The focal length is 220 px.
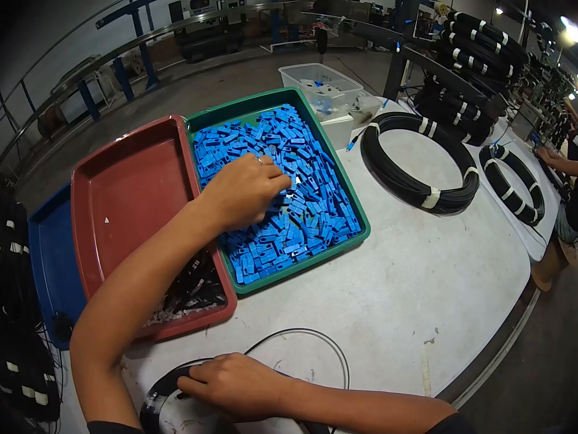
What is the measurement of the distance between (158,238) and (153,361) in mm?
235

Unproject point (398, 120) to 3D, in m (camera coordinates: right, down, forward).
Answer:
(0.289, -0.257, 0.499)

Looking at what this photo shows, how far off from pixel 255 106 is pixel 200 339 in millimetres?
415

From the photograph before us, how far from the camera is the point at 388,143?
20.24 inches

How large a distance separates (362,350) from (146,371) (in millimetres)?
348

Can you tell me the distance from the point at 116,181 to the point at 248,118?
0.285m

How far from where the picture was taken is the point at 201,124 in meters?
0.372

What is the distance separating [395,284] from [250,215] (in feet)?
0.836

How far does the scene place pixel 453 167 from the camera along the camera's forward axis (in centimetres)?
46.4

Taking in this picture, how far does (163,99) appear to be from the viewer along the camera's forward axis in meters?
2.033

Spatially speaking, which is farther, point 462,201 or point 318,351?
point 462,201

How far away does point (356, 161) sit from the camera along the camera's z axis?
0.471 metres

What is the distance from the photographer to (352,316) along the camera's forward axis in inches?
11.83

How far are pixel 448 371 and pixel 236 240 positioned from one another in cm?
41.2

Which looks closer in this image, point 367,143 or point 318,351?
point 318,351

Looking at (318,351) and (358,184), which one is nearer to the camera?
(318,351)

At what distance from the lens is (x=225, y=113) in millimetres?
381

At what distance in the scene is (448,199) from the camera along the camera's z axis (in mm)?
360

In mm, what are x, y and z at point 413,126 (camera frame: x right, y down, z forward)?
(351, -258, 520)

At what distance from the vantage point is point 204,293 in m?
0.315

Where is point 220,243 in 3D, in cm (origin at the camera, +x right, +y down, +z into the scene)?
(-10.1, 3.9, 31.7)
